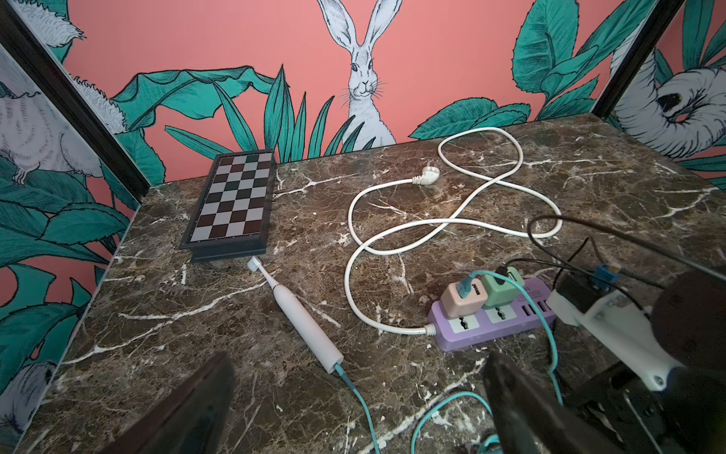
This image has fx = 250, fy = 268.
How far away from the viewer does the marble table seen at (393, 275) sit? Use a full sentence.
The distance from the camera to the marble table seen at (393, 275) is 393 mm.
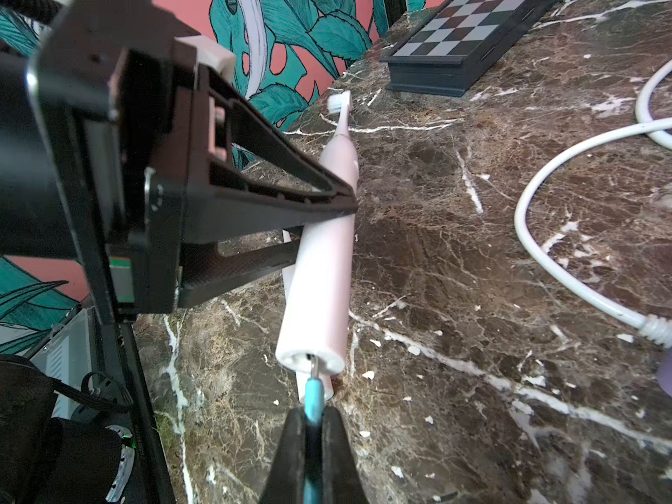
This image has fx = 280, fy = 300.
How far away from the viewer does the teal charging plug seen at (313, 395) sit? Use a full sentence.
The distance from the camera to the teal charging plug seen at (313, 395) is 88 mm.
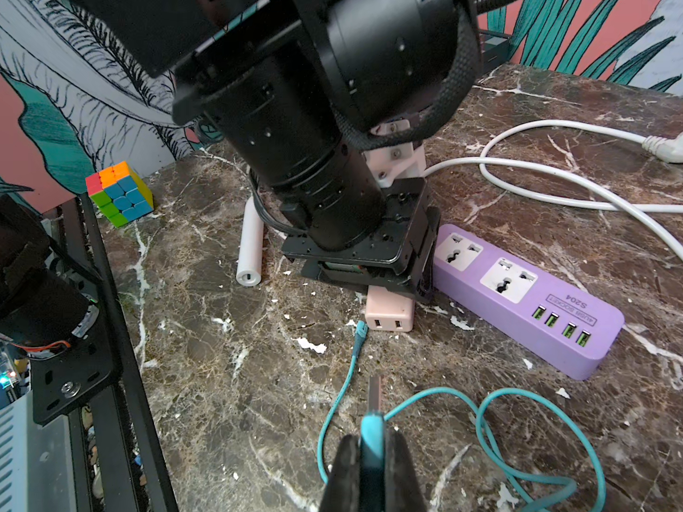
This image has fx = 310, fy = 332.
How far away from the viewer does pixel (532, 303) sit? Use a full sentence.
The distance from the camera to pixel (532, 303) is 228 mm.
